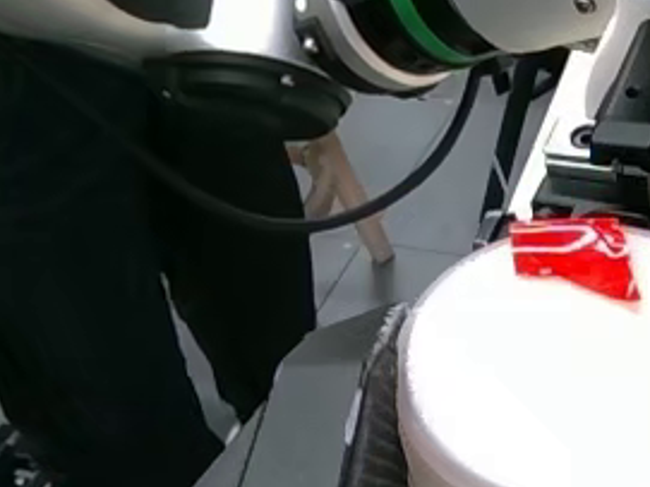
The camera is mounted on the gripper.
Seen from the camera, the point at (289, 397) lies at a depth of 7.8 centimeters.
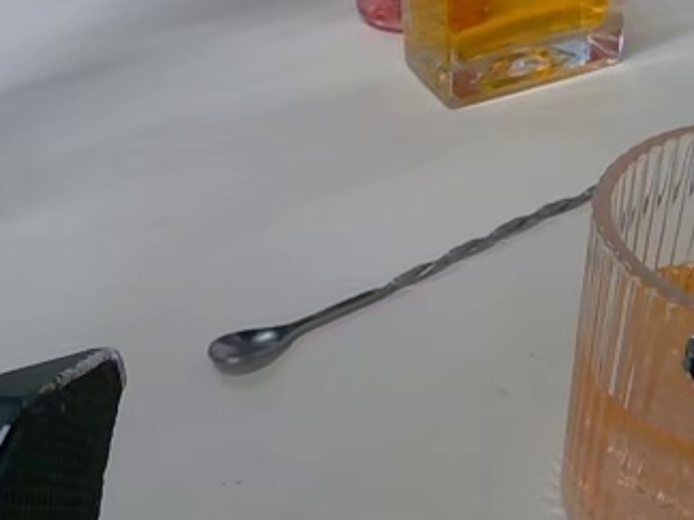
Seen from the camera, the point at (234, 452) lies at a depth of 24.1 centimeters.
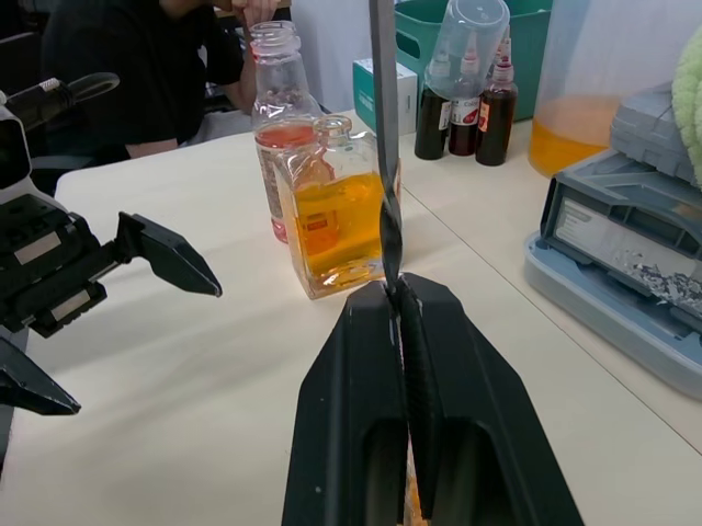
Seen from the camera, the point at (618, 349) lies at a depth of 31.6 centimeters.
